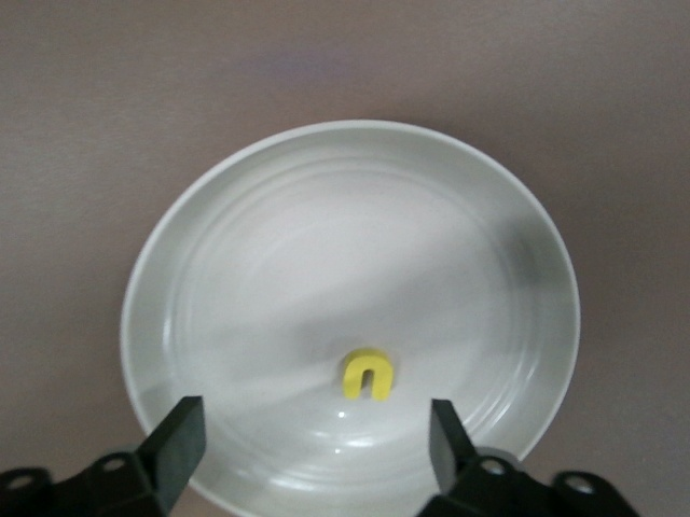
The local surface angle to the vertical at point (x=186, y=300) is 66 degrees.
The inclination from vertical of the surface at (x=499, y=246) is 61 degrees.
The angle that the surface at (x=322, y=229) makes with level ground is 4 degrees.
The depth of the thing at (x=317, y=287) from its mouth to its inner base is 2 centimeters.
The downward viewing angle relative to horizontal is 75 degrees.
